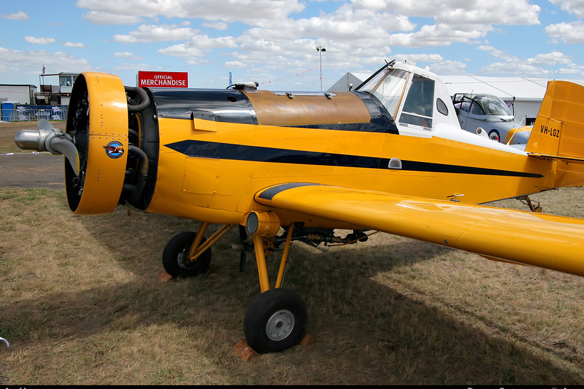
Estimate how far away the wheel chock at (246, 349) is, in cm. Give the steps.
Opposite edges: (239, 340), (254, 358)
Physical size: about 20.2 cm
Size in pixels = sqrt((254 - 239)^2 + (358 - 340)^2) = 23 px
Focal length: about 420 px
Distance = focal length * physical size / size in pixels = 420 * 20.2 / 23 = 368.9 cm
